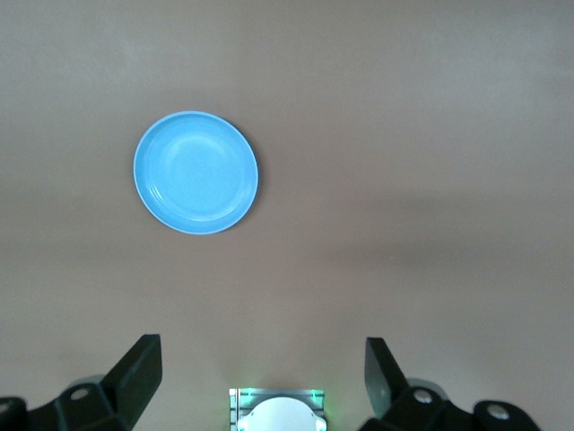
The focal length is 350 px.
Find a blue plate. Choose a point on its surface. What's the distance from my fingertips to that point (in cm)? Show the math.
Where the fingertips would meet: pixel (266, 343), depth ~ 16.4 cm
Blue plate: pixel (195, 175), depth ~ 57.3 cm
Forward = object depth - fingertip depth = 57.3 - 16.4 = 40.9 cm
Right of the fingertips ~ -14.3 cm
Down from the fingertips ~ -12.8 cm
Total distance = sqrt(forward**2 + right**2 + down**2) = sqrt(40.9**2 + (-14.3)**2 + (-12.8)**2) = 45.2 cm
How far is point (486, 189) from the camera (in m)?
0.600
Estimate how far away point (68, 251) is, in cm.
61.4
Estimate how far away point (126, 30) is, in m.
0.514
